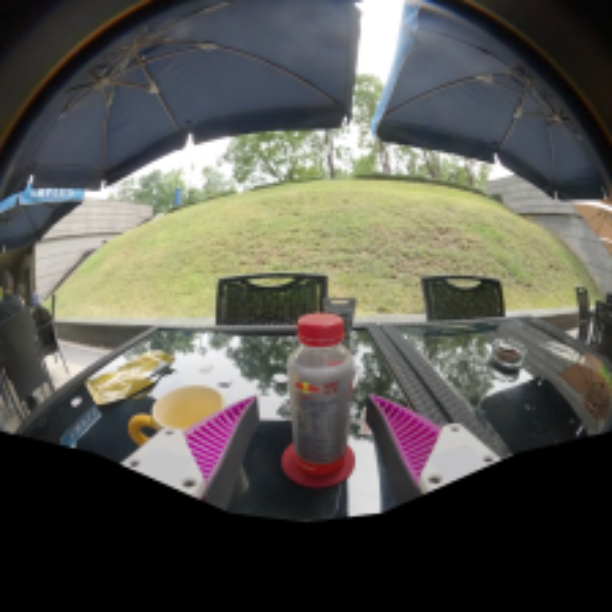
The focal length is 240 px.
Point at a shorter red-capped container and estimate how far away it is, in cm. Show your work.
Position in the image: (321, 370)
Endpoints: (290, 394), (351, 394)
Apparent size = 351 - 290 = 61 px
Real size ≈ 5.3 cm
Depth = focal length * real size / apparent size = 240 * 5.3 / 61 = 20.9 cm
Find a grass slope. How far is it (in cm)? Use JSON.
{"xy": [372, 241], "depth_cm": 349.2}
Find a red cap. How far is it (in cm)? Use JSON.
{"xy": [321, 329], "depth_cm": 19.3}
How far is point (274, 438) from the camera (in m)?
0.29
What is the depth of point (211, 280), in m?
3.26
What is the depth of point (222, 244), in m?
3.67
